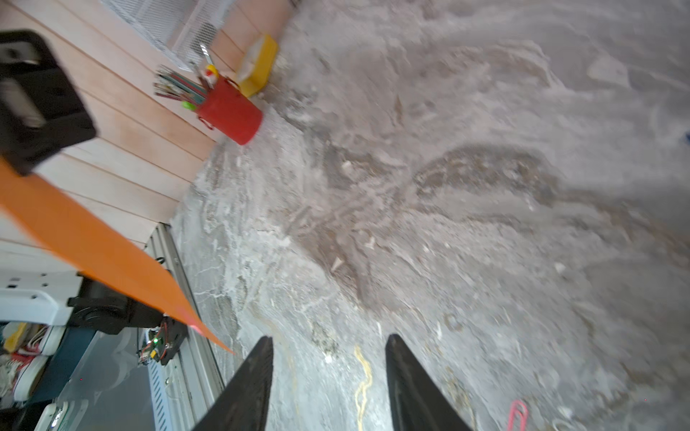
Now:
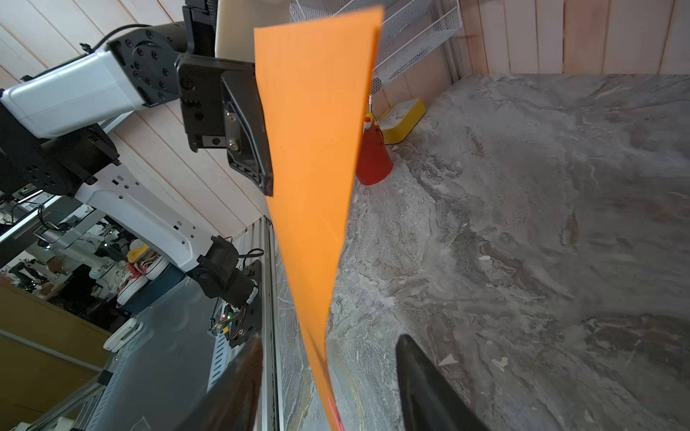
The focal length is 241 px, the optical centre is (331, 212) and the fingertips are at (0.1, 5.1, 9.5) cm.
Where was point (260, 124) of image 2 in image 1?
out of view
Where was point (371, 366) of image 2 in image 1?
[284, 304]
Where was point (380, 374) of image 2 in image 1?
[292, 306]
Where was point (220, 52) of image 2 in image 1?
out of view
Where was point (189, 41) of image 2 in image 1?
out of view
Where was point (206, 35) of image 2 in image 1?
out of view
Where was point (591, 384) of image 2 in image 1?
[424, 223]
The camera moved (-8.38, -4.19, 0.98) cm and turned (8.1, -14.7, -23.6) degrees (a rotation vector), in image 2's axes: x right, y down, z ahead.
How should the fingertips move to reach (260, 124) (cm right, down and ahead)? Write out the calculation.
Same point in image 1: out of view, so can't triangulate
Estimated depth ≈ 14.0 cm
Right of the camera ≈ -4.1 cm
Down from the camera ≈ -4.7 cm
Offset = (right, down, depth) - fingertips = (-4.1, -4.7, 14.0) - (0.1, 5.1, 9.5) = (-4.2, -9.8, 4.5) cm
Would closing now pinch that exact spot? no
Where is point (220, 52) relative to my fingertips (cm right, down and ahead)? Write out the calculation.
Same point in image 1: out of view, so can't triangulate
Estimated depth ≈ 16.0 cm
Right of the camera ≈ -7.4 cm
Down from the camera ≈ -9.9 cm
Offset = (right, down, depth) - fingertips = (-7.4, -9.9, 16.0) - (0.1, 5.1, 9.5) = (-7.5, -15.0, 6.5) cm
Would closing now pinch that exact spot? no
